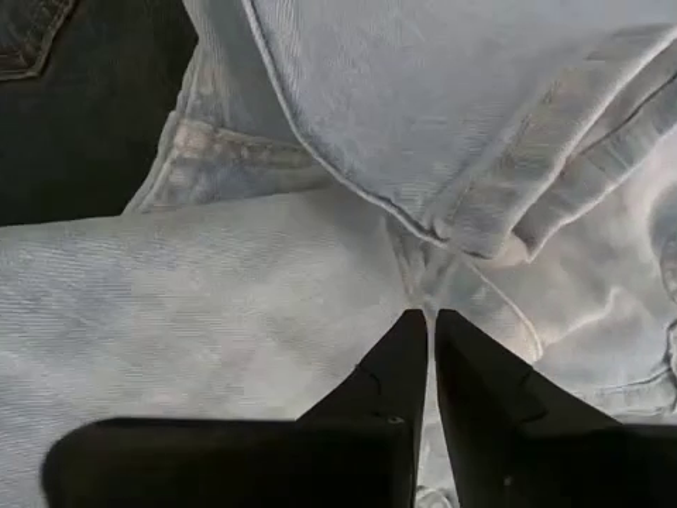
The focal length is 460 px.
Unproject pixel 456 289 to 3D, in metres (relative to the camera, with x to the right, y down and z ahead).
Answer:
(0.043, 0.013, 0.165)

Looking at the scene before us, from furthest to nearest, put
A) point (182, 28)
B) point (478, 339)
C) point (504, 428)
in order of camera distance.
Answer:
point (182, 28), point (478, 339), point (504, 428)

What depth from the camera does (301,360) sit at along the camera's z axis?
0.495 ft

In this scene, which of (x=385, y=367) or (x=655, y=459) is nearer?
(x=655, y=459)

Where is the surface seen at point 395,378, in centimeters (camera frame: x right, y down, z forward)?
(0.9, 2.0, 7.2)

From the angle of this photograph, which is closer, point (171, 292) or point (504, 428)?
point (504, 428)

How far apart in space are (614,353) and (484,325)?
3.53 inches

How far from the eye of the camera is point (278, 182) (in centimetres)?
16.6

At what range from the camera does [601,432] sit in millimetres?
38

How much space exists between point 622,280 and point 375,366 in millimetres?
179

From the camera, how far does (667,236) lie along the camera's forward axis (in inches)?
8.15

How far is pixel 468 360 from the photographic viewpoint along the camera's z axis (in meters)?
0.079

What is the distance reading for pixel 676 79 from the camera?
16.2 cm

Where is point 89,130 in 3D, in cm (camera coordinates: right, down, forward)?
(-10.5, -5.3, 20.5)

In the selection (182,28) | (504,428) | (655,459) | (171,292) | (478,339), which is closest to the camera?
(655,459)

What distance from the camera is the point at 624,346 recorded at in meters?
0.205

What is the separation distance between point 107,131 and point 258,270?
0.114 metres

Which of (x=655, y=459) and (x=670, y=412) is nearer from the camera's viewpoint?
(x=655, y=459)

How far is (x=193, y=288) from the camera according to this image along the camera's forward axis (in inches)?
5.24

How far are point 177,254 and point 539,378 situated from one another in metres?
0.097

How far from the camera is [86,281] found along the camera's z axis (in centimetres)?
12.2

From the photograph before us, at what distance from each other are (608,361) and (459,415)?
16.2 centimetres

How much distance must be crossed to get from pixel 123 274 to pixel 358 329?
0.239 ft
